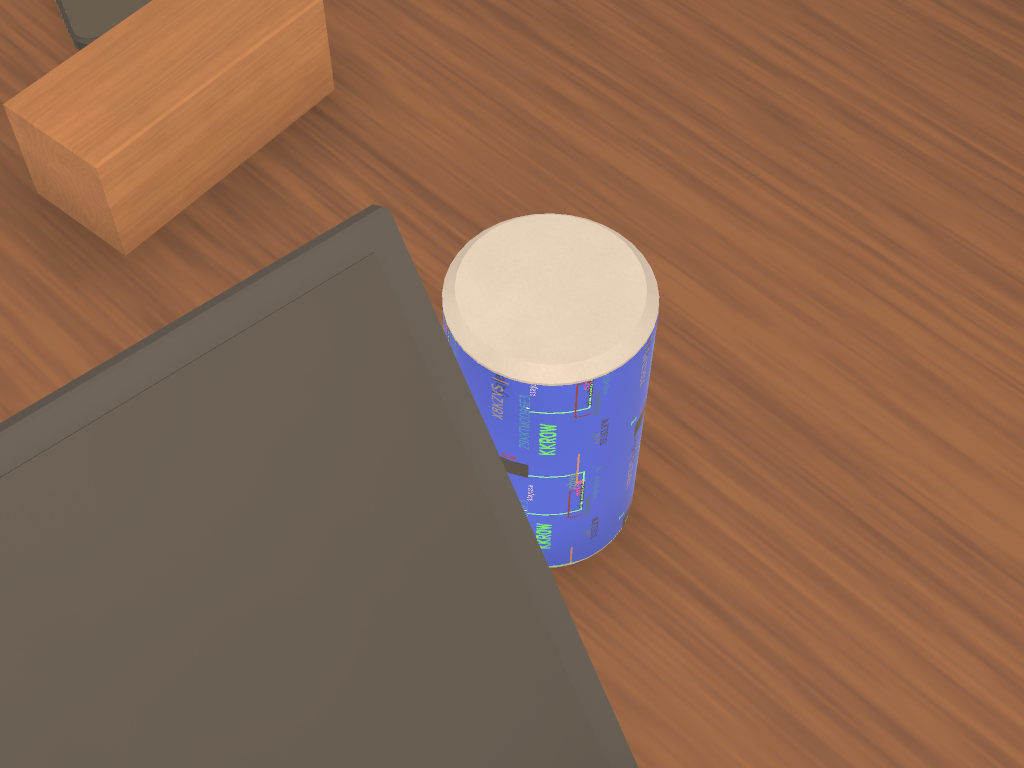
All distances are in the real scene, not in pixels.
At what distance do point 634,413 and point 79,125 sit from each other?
0.262 meters

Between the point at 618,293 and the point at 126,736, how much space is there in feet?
0.614

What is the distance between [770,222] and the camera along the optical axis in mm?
612

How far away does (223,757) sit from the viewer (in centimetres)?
38.1

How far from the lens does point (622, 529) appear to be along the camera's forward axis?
1.728 ft

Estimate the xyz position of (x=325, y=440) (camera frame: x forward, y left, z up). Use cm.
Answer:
(37.8, 4.9, -1.5)

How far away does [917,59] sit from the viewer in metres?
0.670

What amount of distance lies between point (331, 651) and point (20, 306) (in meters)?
0.266

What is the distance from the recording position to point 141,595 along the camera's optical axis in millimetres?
360

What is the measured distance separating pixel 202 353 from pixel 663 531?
22.4 cm

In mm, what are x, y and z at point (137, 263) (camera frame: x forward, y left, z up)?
(598, 155, 50)

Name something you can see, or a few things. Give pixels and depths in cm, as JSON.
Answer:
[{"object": "block", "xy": [168, 108], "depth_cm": 57.4}]

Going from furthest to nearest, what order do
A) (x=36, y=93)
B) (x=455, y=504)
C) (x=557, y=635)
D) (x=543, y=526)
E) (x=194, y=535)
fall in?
(x=36, y=93) → (x=543, y=526) → (x=557, y=635) → (x=455, y=504) → (x=194, y=535)

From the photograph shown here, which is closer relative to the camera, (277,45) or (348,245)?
(348,245)

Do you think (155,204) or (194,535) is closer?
(194,535)

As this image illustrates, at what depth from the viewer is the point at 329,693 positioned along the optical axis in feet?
1.294

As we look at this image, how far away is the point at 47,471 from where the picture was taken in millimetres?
341

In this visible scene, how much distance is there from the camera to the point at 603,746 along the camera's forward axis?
0.452 meters
